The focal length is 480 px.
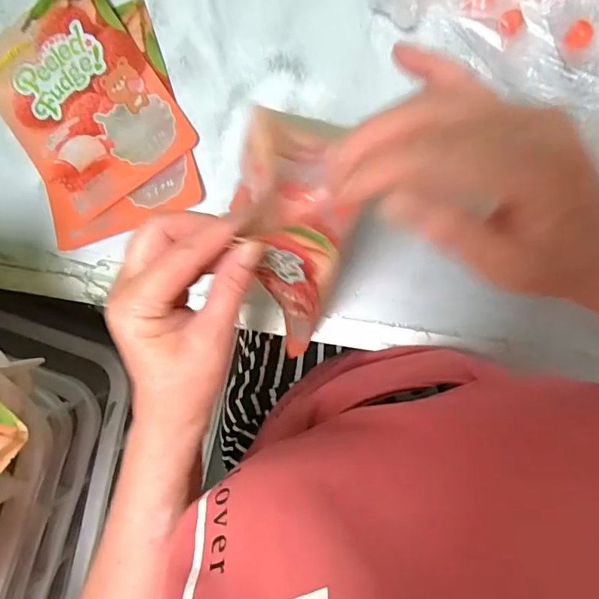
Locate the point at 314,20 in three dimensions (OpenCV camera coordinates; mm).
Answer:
(14, -262, 449)

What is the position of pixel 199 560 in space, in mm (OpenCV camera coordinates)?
(-51, 132, 241)

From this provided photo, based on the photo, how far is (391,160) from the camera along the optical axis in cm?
19.3

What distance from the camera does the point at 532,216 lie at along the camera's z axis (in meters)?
0.189

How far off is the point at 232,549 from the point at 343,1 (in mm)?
457

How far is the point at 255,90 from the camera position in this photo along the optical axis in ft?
1.493

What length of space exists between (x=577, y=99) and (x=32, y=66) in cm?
51.5

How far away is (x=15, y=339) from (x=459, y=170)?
21.16 inches

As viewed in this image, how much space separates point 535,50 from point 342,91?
168mm

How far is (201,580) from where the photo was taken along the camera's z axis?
231 millimetres

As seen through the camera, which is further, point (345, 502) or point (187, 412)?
point (187, 412)

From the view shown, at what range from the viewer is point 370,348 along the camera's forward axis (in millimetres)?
444

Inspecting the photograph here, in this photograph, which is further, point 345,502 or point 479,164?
point 345,502

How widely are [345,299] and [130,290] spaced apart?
0.230m

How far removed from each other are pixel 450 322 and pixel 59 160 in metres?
0.414

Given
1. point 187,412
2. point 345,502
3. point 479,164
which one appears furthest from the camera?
point 187,412

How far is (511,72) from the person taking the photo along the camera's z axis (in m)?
0.421

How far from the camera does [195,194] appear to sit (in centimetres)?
45.5

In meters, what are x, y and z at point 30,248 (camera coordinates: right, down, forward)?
(-0.278, -0.053, 0.489)

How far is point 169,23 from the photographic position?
47.0cm

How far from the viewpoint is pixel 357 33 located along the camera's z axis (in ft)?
1.446

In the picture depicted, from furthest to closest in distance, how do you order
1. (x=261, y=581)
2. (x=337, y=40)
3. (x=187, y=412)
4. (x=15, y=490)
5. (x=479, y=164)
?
(x=337, y=40), (x=15, y=490), (x=187, y=412), (x=261, y=581), (x=479, y=164)

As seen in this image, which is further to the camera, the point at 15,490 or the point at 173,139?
the point at 173,139
